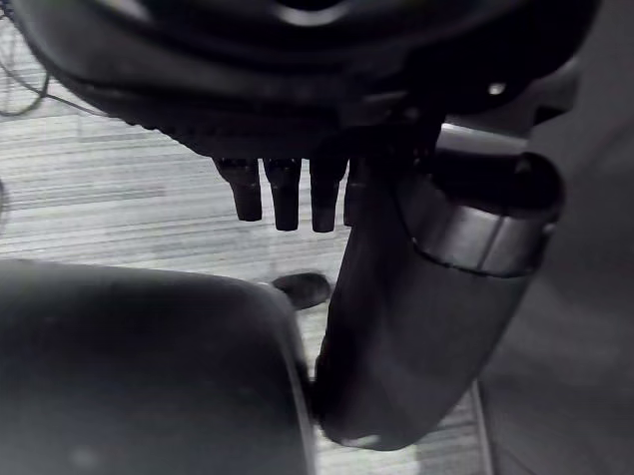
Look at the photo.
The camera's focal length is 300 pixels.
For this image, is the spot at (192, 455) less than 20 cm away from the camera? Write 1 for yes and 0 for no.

1

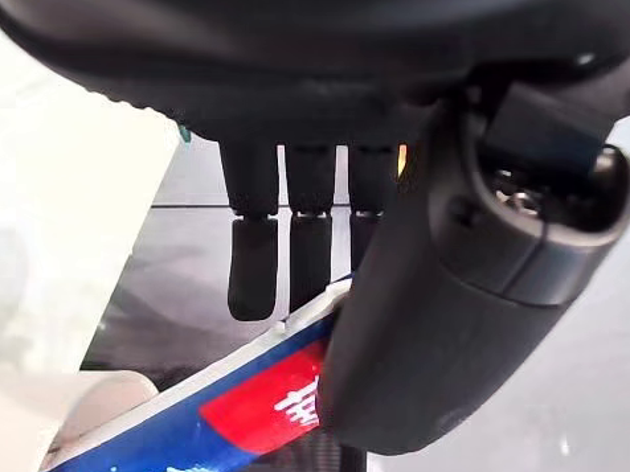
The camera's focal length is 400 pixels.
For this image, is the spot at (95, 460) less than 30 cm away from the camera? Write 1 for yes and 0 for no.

1

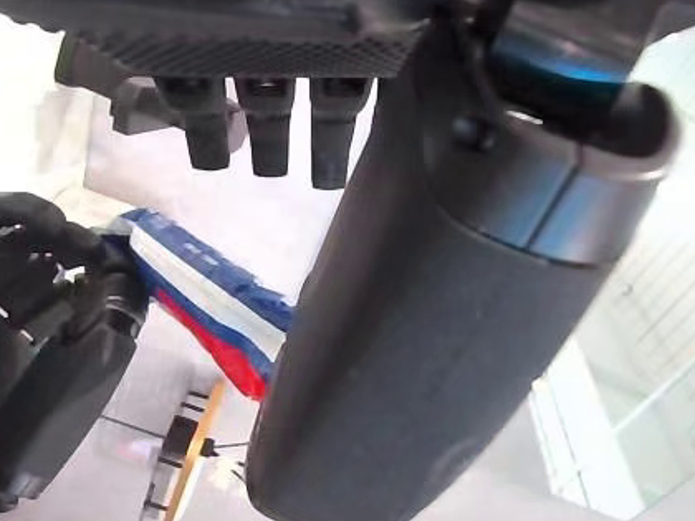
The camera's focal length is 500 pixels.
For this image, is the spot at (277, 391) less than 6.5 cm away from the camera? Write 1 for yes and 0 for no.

0

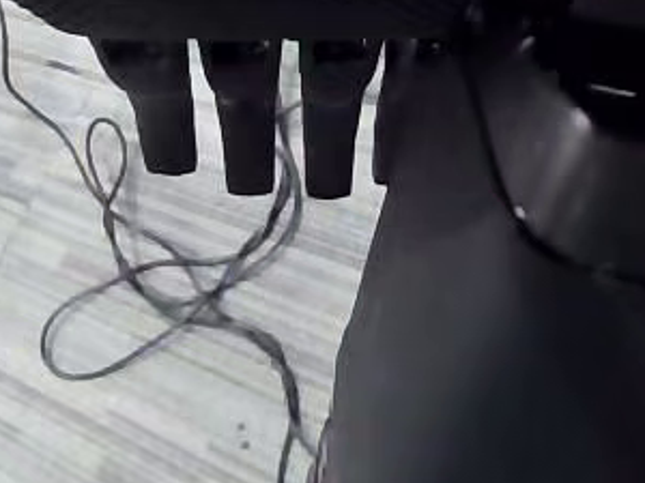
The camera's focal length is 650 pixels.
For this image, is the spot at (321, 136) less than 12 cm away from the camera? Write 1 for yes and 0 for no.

0

